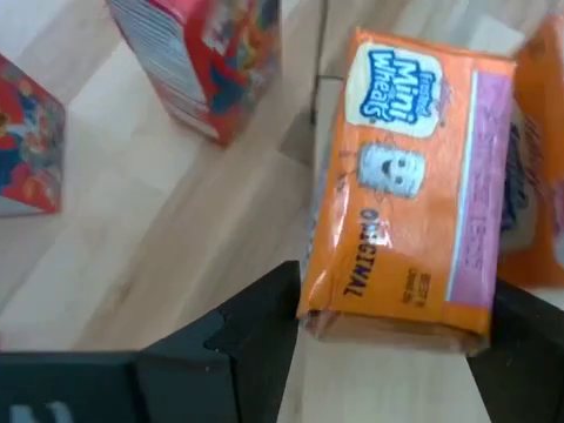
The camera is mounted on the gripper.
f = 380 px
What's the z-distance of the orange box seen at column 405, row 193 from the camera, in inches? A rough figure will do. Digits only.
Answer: 3
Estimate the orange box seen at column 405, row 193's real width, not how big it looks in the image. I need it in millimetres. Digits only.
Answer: 40
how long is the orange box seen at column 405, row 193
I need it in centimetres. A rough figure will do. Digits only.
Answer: 7
